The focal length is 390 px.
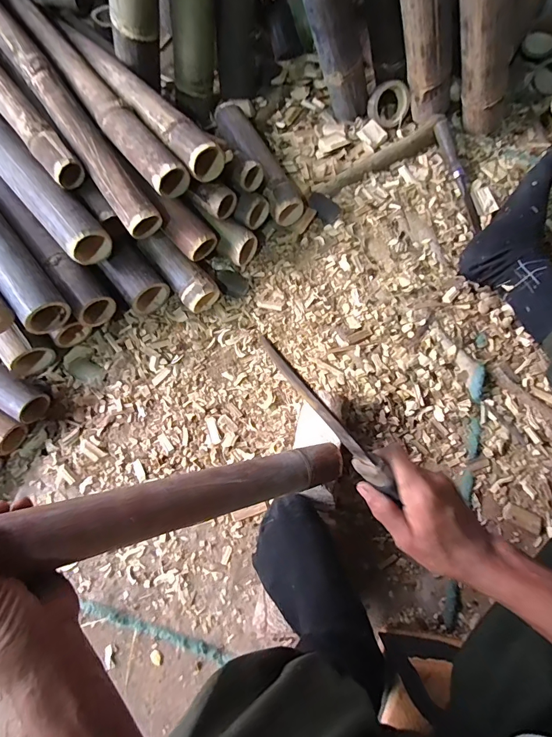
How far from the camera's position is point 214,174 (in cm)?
56.6

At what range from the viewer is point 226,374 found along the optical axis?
63.8 centimetres

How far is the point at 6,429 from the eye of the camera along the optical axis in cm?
57.6

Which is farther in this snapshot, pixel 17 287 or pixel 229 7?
pixel 229 7

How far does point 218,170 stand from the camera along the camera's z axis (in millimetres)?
563

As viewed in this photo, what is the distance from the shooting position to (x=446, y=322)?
640 mm

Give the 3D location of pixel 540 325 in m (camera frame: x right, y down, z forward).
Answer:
(0.390, -0.063, 0.571)

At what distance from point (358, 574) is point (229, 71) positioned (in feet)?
2.94

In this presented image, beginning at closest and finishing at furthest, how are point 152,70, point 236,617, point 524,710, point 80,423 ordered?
point 524,710 → point 236,617 → point 80,423 → point 152,70

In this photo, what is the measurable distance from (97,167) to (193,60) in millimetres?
295

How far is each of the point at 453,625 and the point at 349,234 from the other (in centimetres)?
61.9

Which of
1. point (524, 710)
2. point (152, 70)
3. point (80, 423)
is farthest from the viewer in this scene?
point (152, 70)

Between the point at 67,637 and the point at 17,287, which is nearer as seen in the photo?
the point at 67,637

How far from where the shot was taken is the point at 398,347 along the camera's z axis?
0.63 m

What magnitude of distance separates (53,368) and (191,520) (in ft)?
1.34

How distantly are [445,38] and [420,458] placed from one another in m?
0.65

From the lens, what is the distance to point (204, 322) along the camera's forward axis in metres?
0.65

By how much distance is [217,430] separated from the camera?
1.998 feet

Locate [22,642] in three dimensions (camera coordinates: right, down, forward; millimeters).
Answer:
(-180, 194, 274)

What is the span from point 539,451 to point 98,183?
76.9cm

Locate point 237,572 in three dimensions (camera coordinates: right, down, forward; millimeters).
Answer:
(-55, 294, 557)

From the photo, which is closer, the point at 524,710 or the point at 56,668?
the point at 56,668

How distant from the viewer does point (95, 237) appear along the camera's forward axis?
55.7 centimetres
